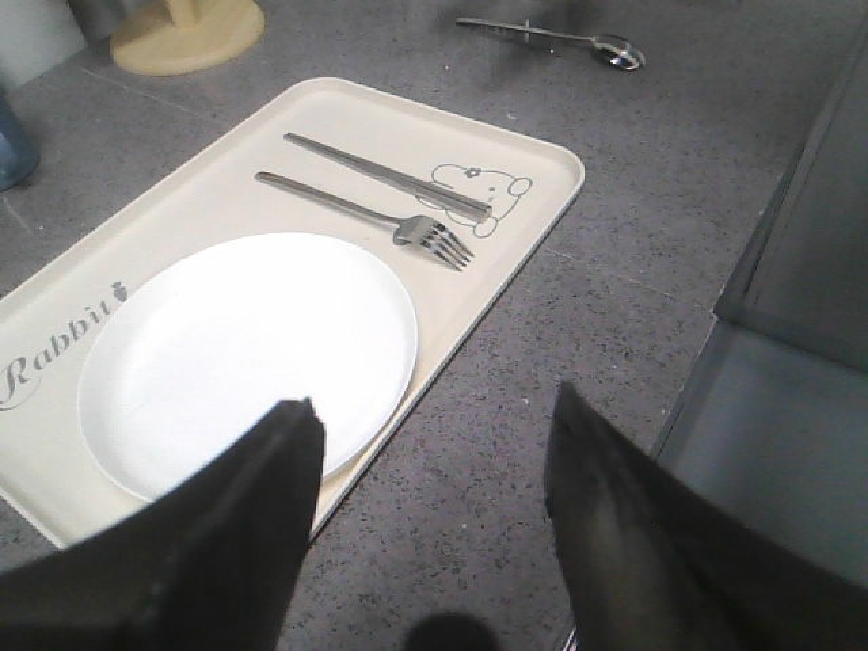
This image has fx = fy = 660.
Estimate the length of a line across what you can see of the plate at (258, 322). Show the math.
True size ≈ 18.1 cm
Opposite edges: (79, 385), (416, 338)
Apparent size = √((416 − 79)² + (385 − 338)²) = 340 px
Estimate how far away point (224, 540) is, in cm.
8.0
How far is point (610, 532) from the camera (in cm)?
9.2
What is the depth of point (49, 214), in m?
0.493
